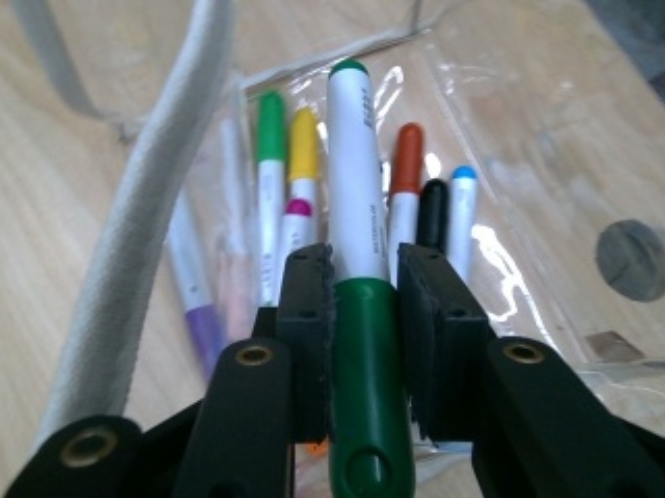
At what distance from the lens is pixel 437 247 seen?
25.1 cm

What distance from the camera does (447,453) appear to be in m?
0.233

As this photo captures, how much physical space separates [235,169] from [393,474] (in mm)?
205

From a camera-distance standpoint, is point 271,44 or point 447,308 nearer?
point 447,308

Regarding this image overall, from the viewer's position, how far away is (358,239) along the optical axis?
11.3cm

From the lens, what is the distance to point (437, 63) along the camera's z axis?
0.969 ft

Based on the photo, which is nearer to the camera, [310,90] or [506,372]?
[506,372]

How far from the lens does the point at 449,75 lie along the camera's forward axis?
0.293 m

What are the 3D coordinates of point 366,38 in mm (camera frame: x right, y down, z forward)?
(22, -138, 295)

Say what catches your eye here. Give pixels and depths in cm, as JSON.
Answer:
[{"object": "green-capped marker", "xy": [358, 312], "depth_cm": 9.4}]

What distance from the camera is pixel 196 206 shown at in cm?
25.9

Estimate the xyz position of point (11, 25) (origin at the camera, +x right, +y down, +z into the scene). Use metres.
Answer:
(-0.203, -0.142, 0.281)

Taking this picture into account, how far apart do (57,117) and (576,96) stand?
32.7 centimetres

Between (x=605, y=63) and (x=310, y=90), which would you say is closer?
(x=310, y=90)

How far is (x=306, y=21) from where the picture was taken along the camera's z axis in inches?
11.67

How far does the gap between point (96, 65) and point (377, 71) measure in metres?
0.176

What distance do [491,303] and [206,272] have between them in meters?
0.159

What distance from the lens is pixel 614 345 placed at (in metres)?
0.257
